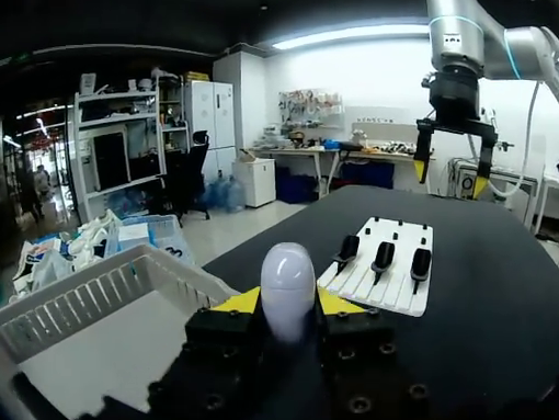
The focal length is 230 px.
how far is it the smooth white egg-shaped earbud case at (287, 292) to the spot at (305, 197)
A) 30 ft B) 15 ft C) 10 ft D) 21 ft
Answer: C) 10 ft
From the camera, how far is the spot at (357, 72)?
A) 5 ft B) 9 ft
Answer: B) 9 ft
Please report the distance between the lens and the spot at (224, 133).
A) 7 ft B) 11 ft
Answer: B) 11 ft
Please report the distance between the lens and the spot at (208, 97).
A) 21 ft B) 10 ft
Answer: B) 10 ft
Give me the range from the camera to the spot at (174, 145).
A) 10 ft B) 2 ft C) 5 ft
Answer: A) 10 ft
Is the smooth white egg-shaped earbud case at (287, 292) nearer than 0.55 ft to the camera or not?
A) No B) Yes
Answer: B) Yes
